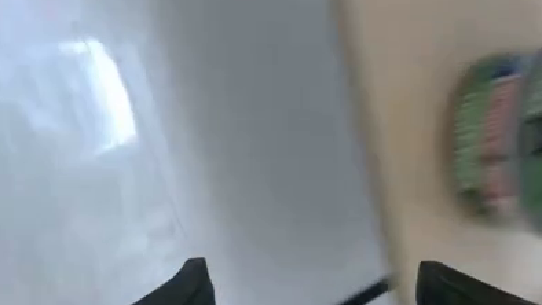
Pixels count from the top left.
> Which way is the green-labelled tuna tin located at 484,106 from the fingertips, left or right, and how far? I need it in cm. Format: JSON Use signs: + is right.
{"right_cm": 6.9}
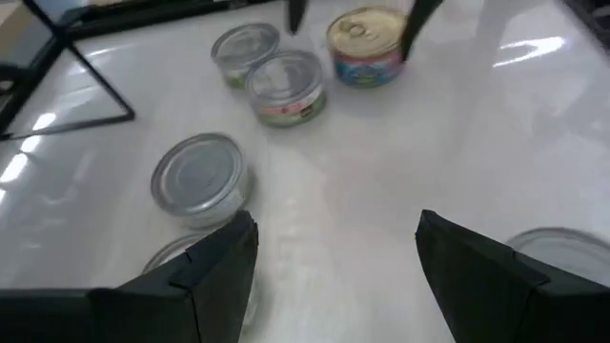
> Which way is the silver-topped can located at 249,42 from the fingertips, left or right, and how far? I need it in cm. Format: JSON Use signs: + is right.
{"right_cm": -8.1}
